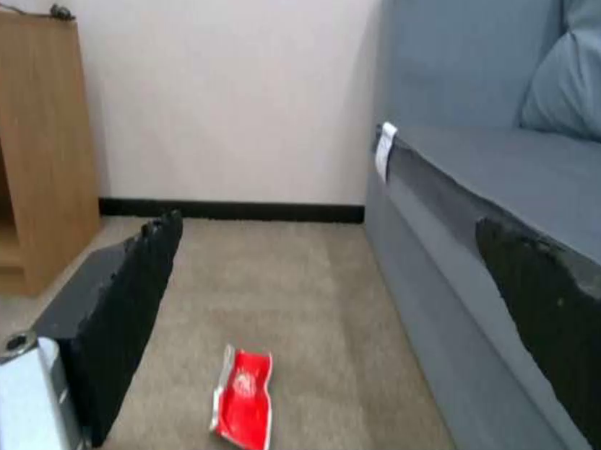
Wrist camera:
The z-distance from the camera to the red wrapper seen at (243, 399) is 55.2 cm.
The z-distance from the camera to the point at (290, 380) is 64.3 cm.
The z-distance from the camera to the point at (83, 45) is 100.3 cm.
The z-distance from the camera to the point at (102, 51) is 101.1 cm.
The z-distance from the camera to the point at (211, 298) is 82.3 cm.
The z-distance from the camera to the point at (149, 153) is 109.8 cm.
